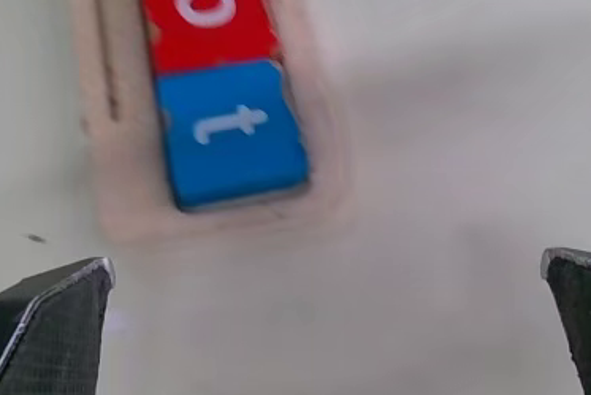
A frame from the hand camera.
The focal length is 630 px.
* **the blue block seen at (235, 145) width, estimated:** 3 cm
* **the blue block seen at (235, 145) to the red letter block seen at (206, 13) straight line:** 4 cm
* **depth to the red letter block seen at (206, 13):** 16 cm
